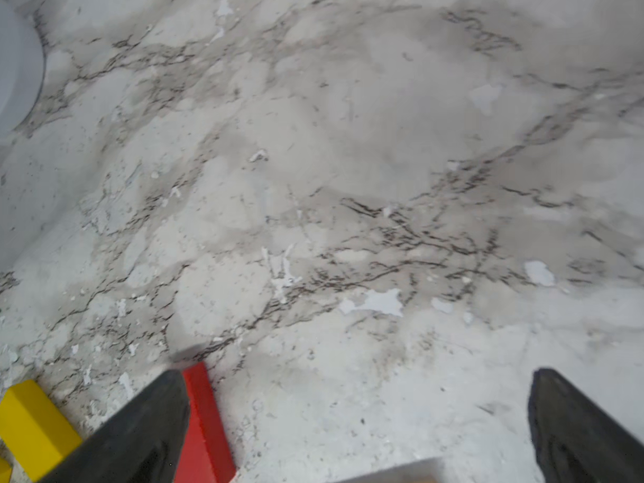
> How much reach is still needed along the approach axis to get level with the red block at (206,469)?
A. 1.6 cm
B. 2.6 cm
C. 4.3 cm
C. 4.3 cm
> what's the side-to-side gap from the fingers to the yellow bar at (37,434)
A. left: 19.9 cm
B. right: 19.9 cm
A. left: 19.9 cm
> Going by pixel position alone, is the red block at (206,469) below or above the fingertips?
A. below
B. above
A. below
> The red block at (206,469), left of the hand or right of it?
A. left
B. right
A. left
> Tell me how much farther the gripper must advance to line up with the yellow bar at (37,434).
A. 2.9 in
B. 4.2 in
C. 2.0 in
A. 2.9 in
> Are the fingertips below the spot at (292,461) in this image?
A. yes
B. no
B. no
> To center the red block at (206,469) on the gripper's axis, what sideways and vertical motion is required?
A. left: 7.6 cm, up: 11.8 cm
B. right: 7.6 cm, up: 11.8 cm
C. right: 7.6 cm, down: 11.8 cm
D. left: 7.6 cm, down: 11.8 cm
D. left: 7.6 cm, down: 11.8 cm
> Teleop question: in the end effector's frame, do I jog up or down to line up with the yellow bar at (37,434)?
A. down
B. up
A. down
